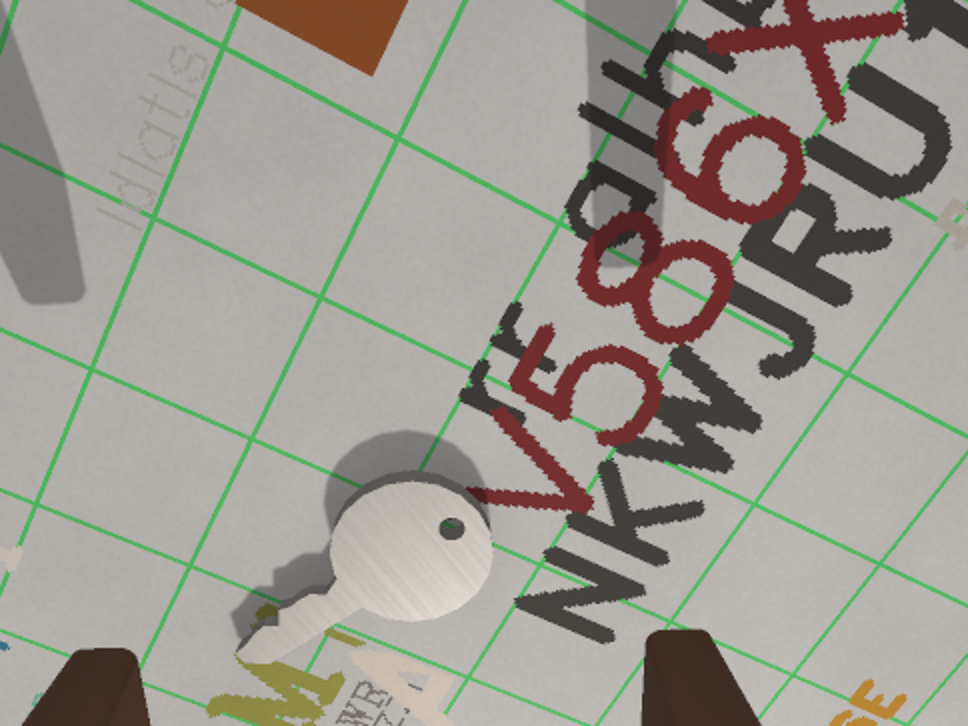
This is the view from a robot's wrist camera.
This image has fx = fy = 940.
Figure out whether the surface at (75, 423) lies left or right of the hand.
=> Left.
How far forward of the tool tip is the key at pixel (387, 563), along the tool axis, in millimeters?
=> ~25 millimeters.
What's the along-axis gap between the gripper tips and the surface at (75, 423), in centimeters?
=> ~2.8 centimeters.
